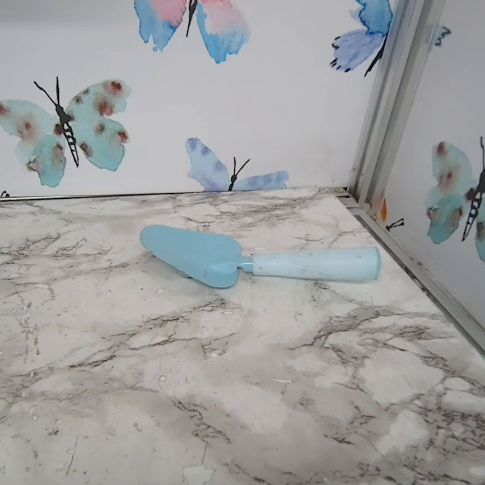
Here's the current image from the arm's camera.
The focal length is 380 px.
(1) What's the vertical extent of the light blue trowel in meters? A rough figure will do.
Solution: 0.03 metres
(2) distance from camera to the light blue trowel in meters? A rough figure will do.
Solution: 0.34 metres
